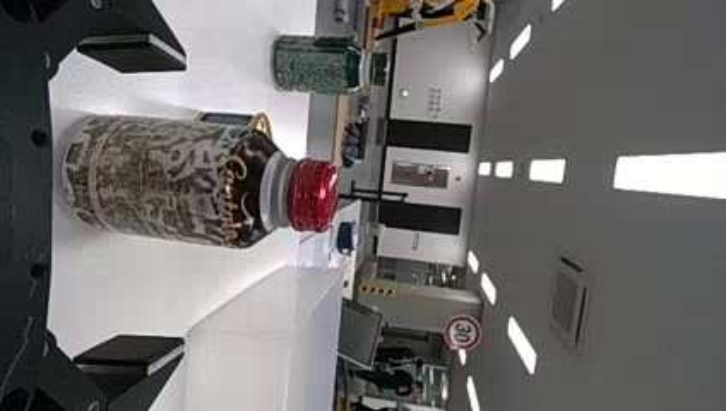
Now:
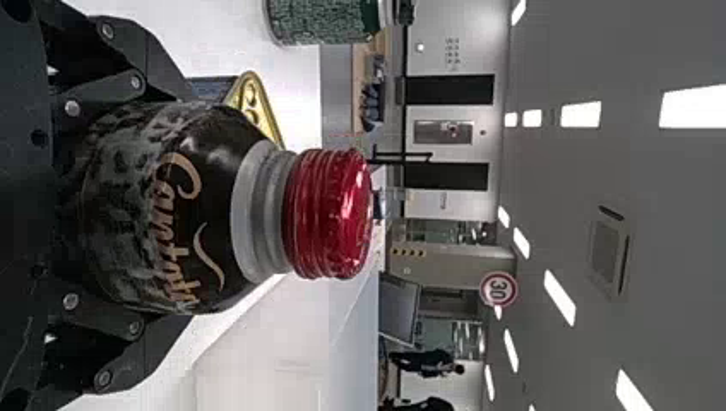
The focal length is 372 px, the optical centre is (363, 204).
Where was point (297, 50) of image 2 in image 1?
[293, 96]
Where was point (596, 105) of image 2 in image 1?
[561, 162]
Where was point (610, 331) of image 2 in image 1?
[567, 380]
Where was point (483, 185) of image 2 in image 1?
[455, 230]
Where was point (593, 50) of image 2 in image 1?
[560, 113]
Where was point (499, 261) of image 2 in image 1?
[466, 305]
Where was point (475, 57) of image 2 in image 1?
[454, 107]
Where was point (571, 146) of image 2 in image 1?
[537, 198]
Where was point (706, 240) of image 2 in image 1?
[651, 295]
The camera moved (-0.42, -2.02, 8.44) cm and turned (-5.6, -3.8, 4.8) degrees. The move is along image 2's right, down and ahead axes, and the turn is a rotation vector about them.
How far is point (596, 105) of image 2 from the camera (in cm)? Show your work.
Match in image 1: (561, 162)
Lens distortion: small
With the camera's turn undone = (561, 162) rotated by (5.6, 3.8, -4.8) degrees = (592, 104)
Parallax in x = 592 - 596 = -4 px, too small to triangulate
Depth: about 420.7 cm
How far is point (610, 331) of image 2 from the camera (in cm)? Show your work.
Match in image 1: (567, 380)
Lens distortion: small
With the camera's turn undone = (567, 380) rotated by (5.6, 3.8, -4.8) degrees = (604, 325)
Parallax in x = 604 - 610 = -6 px, too small to triangulate
Depth: about 367.2 cm
